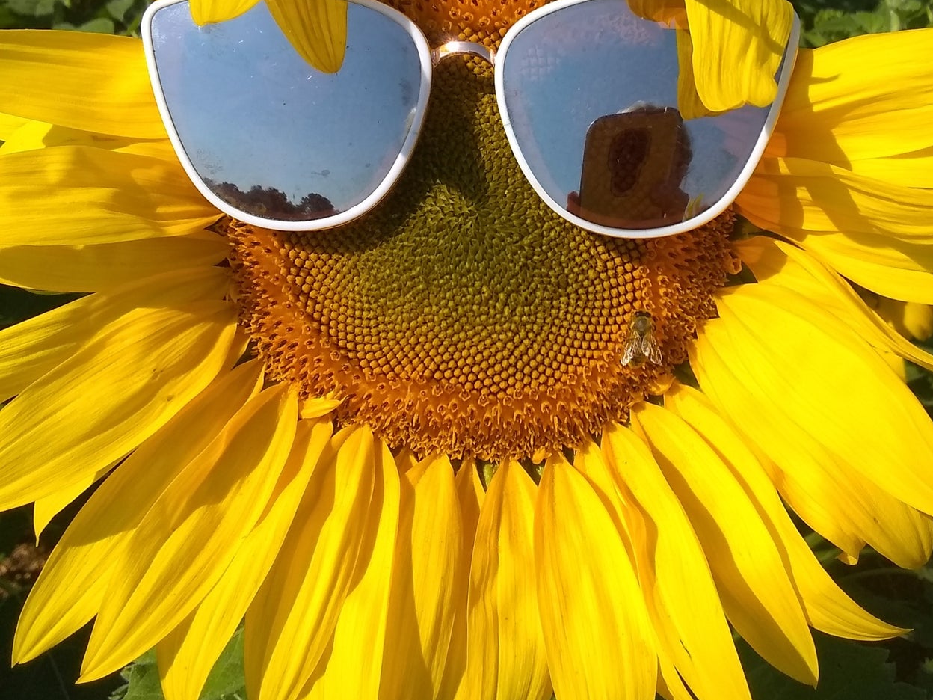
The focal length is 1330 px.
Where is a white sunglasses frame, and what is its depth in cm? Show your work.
Location: (505, 110)
Endpoints: (158, 110), (775, 116)
Size in the image = √((775 − 158)² + (116 − 110)²) = 617 px
True size ≈ 13.6 cm
Depth = focal length × true size ÷ size in the image = 1330 × 13.6 ÷ 617 = 29.3 cm
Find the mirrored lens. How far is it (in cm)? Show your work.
Location: (621, 114)
Endpoints: (531, 25), (713, 206)
Size in the image = √((713 − 531)² + (206 − 25)²) = 257 px
True size ≈ 5.5 cm
Depth = focal length × true size ÷ size in the image = 1330 × 5.5 ÷ 257 = 28.5 cm
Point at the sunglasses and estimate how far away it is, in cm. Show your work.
Location: (379, 94)
Endpoints: (155, 94), (771, 123)
Size in the image = √((771 − 155)² + (123 − 94)²) = 617 px
True size ≈ 13.5 cm
Depth = focal length × true size ÷ size in the image = 1330 × 13.5 ÷ 617 = 29.1 cm
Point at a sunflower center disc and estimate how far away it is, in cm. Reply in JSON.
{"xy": [474, 271], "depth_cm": 31.7}
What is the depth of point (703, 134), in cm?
28.5
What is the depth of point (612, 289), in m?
0.32
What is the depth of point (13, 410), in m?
0.29
